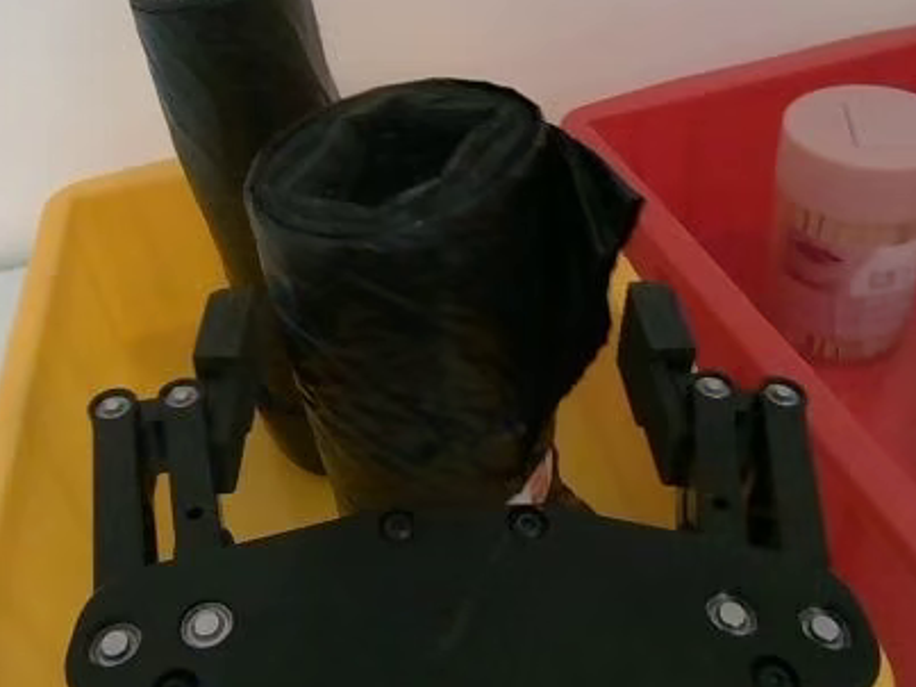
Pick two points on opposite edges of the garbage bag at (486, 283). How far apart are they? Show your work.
Real size ≈ 5.1 cm
Edge pixels: (285, 332), (616, 252)
Size in the image = sqrt((616 - 285)^2 + (332 - 252)^2) = 341 px
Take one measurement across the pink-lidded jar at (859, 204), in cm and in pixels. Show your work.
Real size ≈ 9.2 cm
Edge pixels: (836, 359), (878, 87)
Size in the image = sqrt((878 - 836)^2 + (359 - 87)^2) = 275 px
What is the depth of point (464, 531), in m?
0.103
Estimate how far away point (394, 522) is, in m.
0.105
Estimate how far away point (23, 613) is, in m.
0.206
